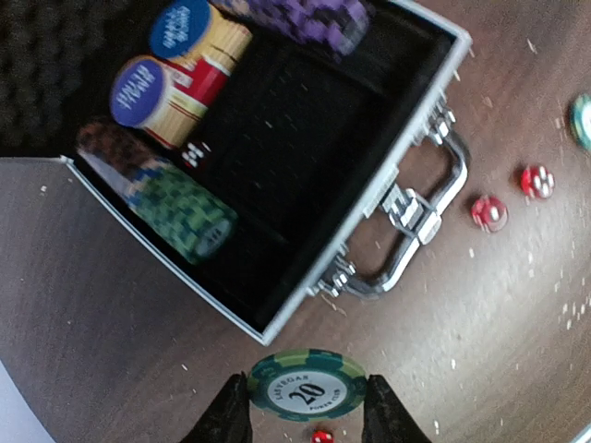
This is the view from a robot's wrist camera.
Of the two, the green chip at (305, 386) and point (523, 18), the farther is point (523, 18).
From where the picture was taken, point (138, 36) is about 0.168 m away.
The distance from the camera to point (414, 294) comes out to 0.175 m.
Looking through the camera, point (471, 280) is about 0.167 m away.
Point (128, 30) appears at a camera distance of 0.165 m.
Between the green chip at (305, 386) and point (523, 18), the distance is 0.253 m.
Point (242, 300) lies at roughly 0.174 m from the camera.
As far as I can tell, point (485, 326) is 0.166 m from the camera.
